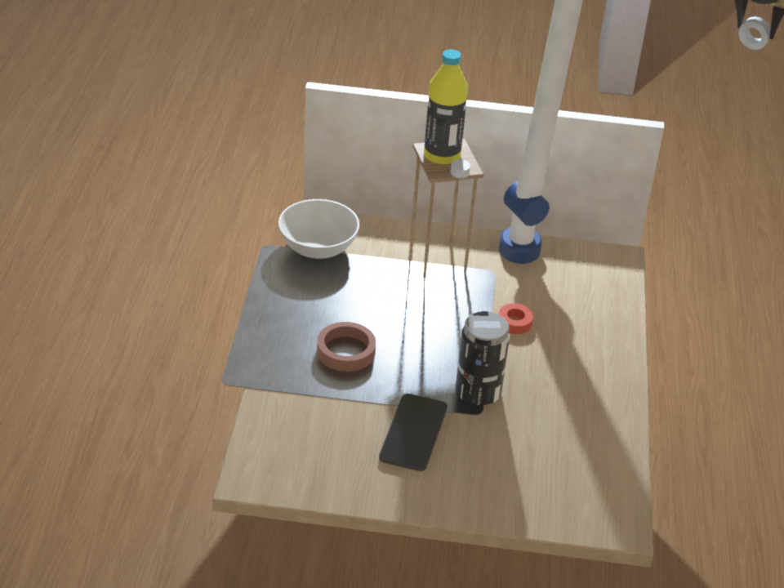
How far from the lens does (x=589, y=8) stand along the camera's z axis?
16.673 ft

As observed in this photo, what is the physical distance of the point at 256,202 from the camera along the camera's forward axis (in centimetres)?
408.2

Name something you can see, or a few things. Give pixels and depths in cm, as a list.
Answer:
- jar [482,358]: 231.1 cm
- cap [460,168]: 248.5 cm

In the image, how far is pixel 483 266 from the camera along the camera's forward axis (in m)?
2.671

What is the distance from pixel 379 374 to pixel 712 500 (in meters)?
1.201

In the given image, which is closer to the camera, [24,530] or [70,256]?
[24,530]

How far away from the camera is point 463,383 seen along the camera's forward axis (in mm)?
2363

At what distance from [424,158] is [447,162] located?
43 mm

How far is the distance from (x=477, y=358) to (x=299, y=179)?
6.433ft

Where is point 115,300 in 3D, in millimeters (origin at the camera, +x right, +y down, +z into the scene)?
(-708, 16, 3723)

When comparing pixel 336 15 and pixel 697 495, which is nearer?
pixel 697 495

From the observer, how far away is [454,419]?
235.7 cm

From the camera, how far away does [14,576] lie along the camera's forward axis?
3021 mm

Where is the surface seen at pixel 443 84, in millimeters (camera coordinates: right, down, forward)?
(87, -350, 2431)

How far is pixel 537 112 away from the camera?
8.222ft

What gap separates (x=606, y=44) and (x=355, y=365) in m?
2.415

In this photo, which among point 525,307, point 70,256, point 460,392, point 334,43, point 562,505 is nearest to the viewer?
point 562,505

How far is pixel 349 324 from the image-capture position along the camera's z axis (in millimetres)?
2485
